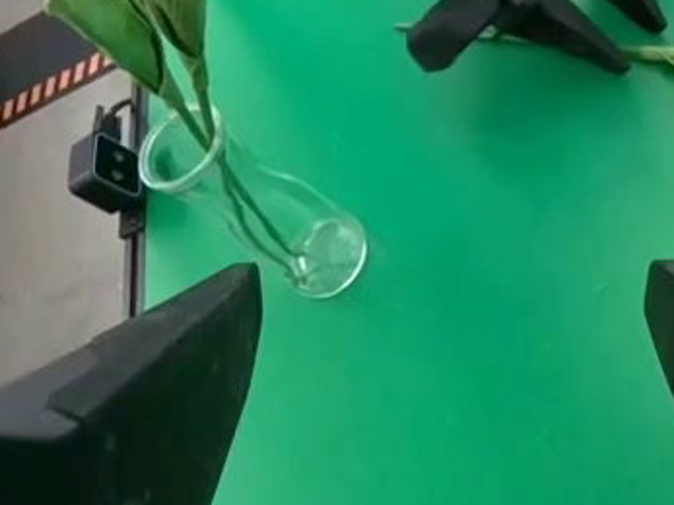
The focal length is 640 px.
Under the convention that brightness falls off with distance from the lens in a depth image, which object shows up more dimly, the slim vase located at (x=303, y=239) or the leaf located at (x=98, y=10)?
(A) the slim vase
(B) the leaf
A
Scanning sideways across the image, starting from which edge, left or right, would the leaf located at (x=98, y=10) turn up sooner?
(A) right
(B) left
B
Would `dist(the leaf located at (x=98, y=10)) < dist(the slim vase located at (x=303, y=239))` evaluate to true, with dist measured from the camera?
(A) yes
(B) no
A
